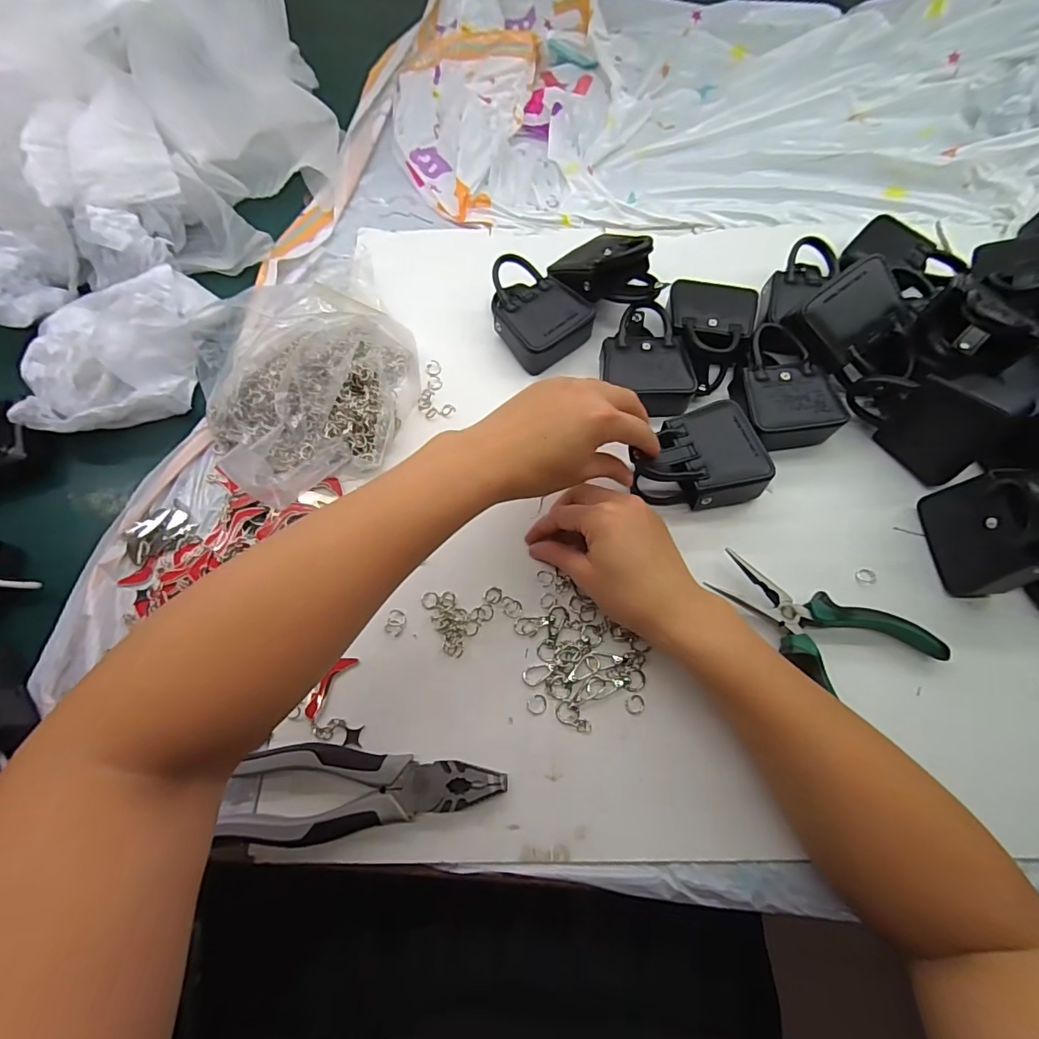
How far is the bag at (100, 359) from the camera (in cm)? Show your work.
Endpoints: (9, 417), (216, 297)
Actual size: about 20.5 cm
Size in the image = sqrt((216 - 9)^2 + (417 - 297)^2) = 239 px
Focal length: about 490 px
Distance = focal length * actual size / size in the image = 490 * 20.5 / 239 = 42.0 cm
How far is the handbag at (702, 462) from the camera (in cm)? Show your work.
Endpoints: (629, 457), (770, 457)
Actual size: about 11.1 cm
Size in the image = 770 - 629 = 141 px
Distance = focal length * actual size / size in the image = 490 * 11.1 / 141 = 38.6 cm
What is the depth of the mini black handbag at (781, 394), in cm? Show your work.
Endpoints: (754, 333), (827, 439)
Actual size: about 10.7 cm
Size in the image = sqrt((827 - 754)^2 + (439 - 333)^2) = 129 px
Distance = focal length * actual size / size in the image = 490 * 10.7 / 129 = 40.6 cm
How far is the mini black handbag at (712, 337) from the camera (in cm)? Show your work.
Endpoints: (703, 281), (703, 396)
Actual size: about 10.1 cm
Size in the image = 396 - 281 = 115 px
Distance = focal length * actual size / size in the image = 490 * 10.1 / 115 = 43.0 cm
